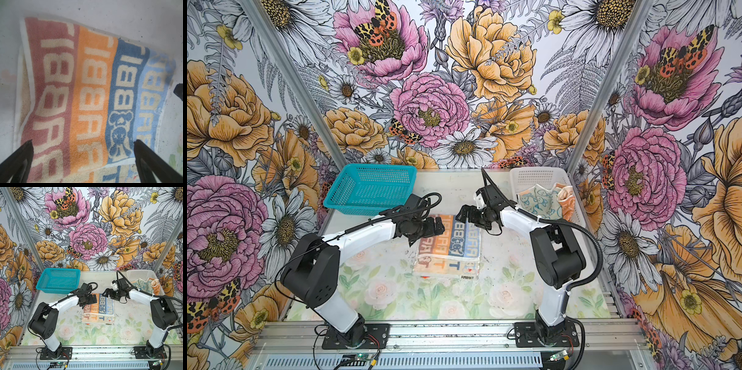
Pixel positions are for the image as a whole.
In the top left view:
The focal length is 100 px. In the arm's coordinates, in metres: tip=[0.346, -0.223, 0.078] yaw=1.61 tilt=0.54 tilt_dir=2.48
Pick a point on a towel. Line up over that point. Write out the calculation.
Towel: at (84, 95)
Where the gripper would land: (68, 122)
Offset right in the picture ≈ 0.025 m
Offset up in the picture ≈ 0.037 m
Picture right, in the arm's axes = (cos(yaw), sin(yaw)) = (cos(1.61), sin(1.61)) = (-0.039, 0.999)
Picture up, in the arm's axes = (-sin(yaw), cos(yaw)) = (-0.999, -0.039)
Move = offset right · picture right + offset up · picture up = 0.025 · (-0.039, 0.999) + 0.037 · (-0.999, -0.039) = (-0.038, 0.024) m
Goal = tip + move = (0.346, -0.223) + (-0.038, 0.024) = (0.308, -0.199) m
Length of the move = √((-0.038)² + 0.024²) = 0.045 m
Already lined up (within 0.02 m)? 0.045 ≥ 0.02, so no
